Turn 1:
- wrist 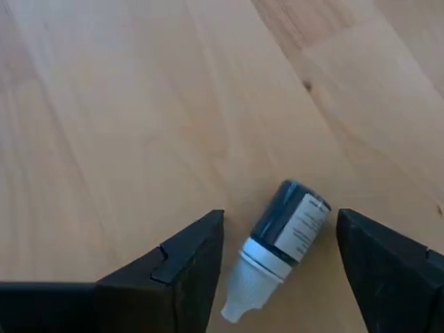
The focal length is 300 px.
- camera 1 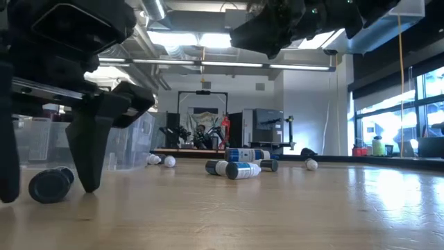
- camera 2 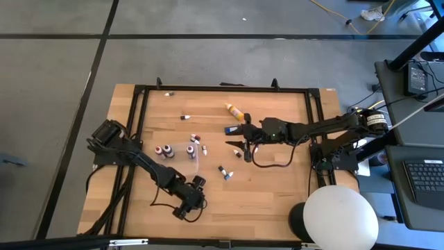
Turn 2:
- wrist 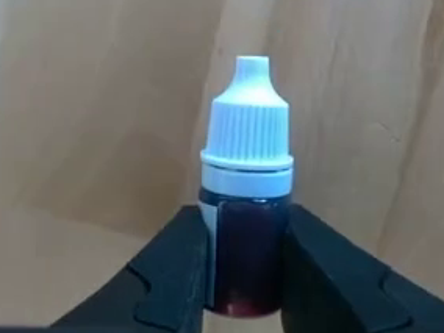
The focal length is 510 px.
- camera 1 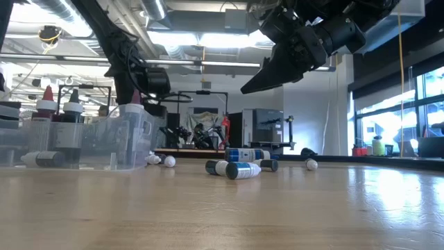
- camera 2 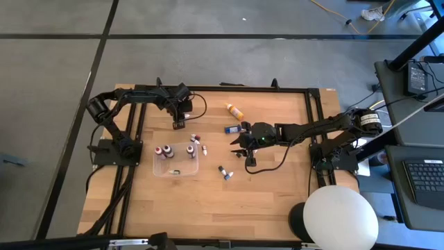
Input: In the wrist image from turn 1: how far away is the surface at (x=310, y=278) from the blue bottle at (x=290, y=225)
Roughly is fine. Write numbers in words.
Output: Three centimetres.
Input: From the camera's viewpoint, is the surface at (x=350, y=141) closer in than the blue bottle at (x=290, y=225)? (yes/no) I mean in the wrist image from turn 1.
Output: No.
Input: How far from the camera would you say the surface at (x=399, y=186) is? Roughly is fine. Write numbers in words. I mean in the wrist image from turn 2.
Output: Twelve centimetres.
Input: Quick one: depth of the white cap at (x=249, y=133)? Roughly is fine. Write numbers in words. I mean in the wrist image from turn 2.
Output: Ten centimetres.
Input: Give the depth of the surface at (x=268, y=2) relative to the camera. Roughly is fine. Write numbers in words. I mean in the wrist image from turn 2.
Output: Eleven centimetres.
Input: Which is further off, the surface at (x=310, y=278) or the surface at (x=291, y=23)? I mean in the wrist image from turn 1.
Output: The surface at (x=291, y=23).
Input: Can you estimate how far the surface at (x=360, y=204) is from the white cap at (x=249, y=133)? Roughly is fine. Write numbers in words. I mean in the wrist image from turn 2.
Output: Three centimetres.
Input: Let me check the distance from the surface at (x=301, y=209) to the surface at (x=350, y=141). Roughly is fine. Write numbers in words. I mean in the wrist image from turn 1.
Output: Four centimetres.
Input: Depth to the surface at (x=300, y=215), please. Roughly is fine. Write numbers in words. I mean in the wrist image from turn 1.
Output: Nine centimetres.
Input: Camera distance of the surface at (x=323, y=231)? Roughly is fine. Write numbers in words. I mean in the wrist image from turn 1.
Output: Eleven centimetres.
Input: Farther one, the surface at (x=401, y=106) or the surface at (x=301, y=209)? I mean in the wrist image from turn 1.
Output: The surface at (x=401, y=106).
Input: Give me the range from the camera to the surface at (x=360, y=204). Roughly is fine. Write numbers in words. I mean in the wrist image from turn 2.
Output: Twelve centimetres.
